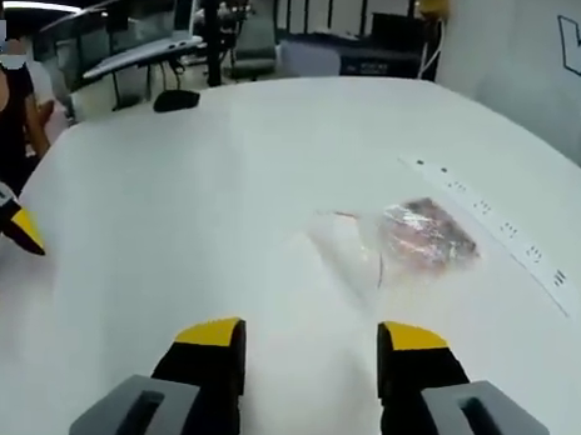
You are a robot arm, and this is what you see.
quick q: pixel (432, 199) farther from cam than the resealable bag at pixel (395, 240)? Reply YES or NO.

YES.

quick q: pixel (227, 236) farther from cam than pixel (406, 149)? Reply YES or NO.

NO.

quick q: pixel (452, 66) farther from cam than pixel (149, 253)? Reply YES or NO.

YES.

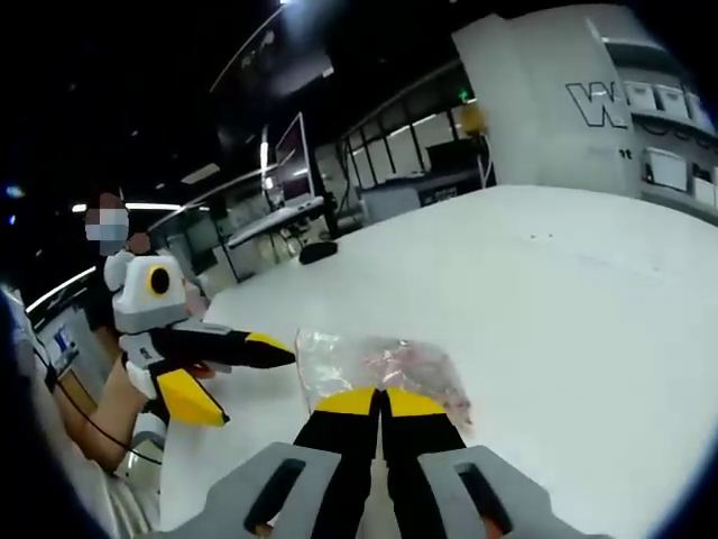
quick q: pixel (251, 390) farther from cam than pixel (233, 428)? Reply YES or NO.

YES.

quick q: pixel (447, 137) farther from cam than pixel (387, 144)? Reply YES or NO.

NO.

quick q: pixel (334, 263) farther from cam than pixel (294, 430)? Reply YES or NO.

YES.

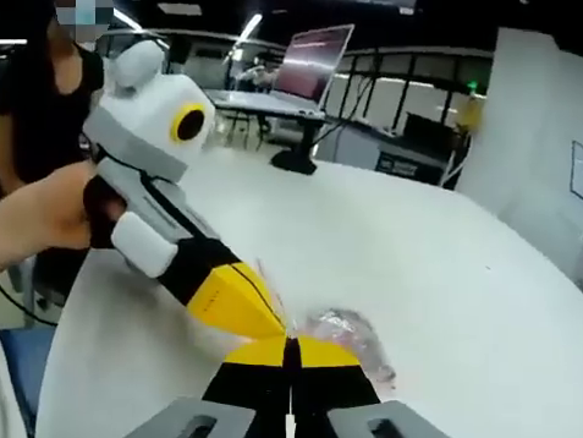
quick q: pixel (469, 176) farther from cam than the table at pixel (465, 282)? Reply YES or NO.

YES.

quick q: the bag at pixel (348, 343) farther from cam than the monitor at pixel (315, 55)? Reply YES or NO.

NO.

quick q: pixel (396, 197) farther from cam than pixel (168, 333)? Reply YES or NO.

YES.

